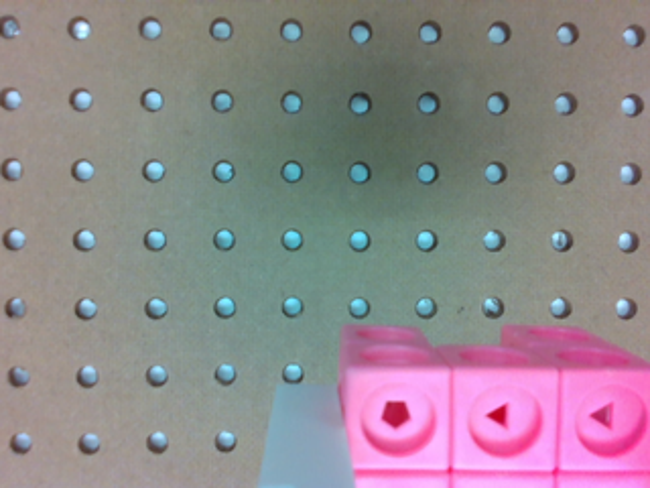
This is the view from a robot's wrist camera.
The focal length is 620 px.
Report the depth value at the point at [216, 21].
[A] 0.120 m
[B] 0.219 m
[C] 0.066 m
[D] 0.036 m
B
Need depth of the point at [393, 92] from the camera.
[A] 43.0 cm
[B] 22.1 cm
B
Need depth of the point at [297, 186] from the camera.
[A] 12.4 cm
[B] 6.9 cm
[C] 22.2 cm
C
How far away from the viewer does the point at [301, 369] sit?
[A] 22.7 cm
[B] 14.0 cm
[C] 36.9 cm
A
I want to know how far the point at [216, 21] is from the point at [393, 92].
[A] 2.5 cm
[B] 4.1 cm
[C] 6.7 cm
C
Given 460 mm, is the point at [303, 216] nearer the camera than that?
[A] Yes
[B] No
A
